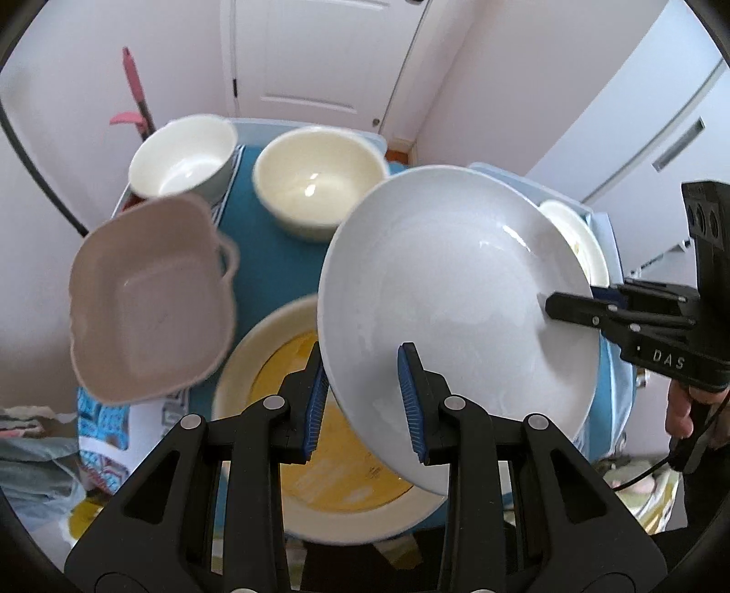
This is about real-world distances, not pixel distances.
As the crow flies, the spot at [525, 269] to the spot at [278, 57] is one hundred thirty-eight centimetres.
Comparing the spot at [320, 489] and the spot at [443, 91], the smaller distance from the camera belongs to the spot at [320, 489].
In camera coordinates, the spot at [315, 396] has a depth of nine centimetres.
